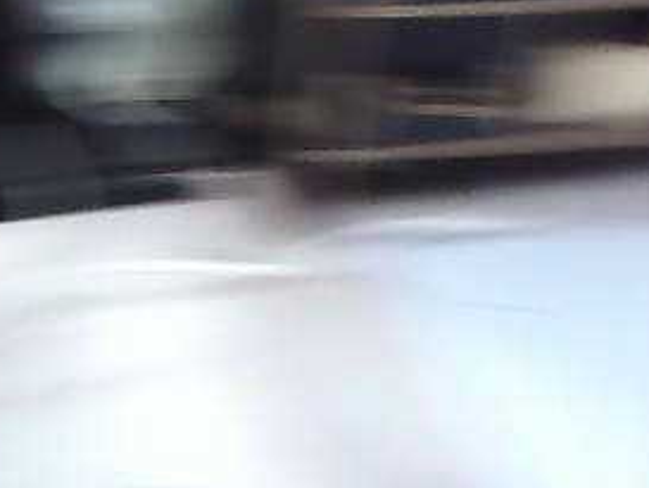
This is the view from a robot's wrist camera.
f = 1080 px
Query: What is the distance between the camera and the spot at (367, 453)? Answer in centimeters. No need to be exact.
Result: 37
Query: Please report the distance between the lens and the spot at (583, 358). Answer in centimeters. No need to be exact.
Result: 44
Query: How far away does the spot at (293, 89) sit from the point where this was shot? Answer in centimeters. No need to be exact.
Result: 50
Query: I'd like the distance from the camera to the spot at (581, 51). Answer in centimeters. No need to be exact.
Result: 53
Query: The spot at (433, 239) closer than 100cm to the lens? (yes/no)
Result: Yes
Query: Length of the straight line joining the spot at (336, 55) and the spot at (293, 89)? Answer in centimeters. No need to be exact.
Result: 4
